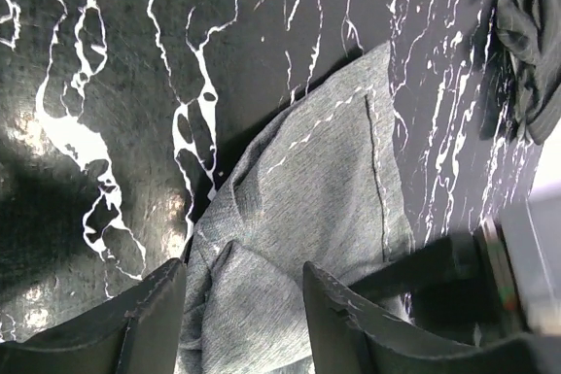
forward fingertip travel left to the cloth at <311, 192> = 88 millimetres.
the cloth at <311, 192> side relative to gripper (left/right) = Right.
